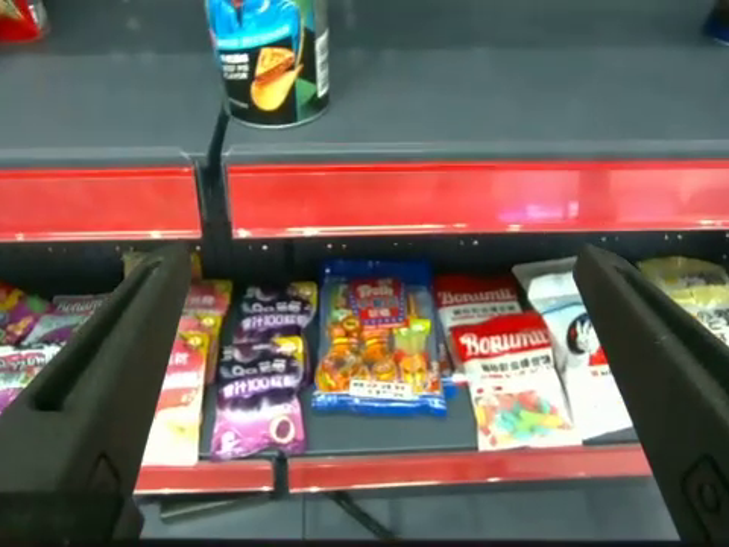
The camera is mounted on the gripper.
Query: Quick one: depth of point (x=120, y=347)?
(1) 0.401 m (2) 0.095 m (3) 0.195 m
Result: (2) 0.095 m
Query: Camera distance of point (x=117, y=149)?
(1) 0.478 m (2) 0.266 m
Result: (2) 0.266 m
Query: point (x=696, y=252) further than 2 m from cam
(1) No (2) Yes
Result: (1) No
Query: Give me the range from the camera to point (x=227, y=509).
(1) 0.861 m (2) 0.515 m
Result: (1) 0.861 m
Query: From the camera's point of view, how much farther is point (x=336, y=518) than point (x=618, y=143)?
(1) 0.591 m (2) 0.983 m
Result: (1) 0.591 m
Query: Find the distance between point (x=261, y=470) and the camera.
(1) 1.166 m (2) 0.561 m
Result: (2) 0.561 m
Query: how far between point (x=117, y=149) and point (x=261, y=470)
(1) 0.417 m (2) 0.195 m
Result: (1) 0.417 m
